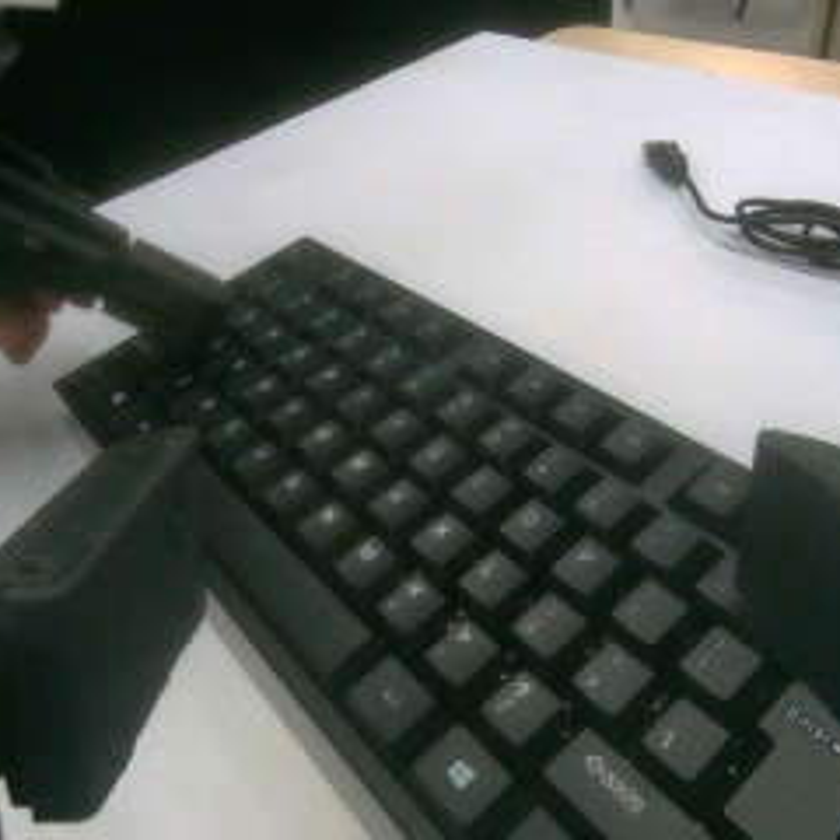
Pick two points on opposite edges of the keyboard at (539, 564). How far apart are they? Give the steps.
True size ≈ 12.7 cm
Edge pixels: (322, 733), (695, 443)
Size in the image = √((695 − 322)² + (733 − 443)²) = 472 px
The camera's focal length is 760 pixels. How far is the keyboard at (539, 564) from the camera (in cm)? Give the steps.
Depth = focal length × true size / size in the image = 760 × 12.7 / 472 = 20.4 cm
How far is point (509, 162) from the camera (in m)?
0.408
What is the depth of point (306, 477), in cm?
23.0
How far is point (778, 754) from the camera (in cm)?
15.0
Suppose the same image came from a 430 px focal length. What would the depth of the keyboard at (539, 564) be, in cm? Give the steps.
Depth = focal length × true size / size in the image = 430 × 12.7 / 472 = 11.6 cm
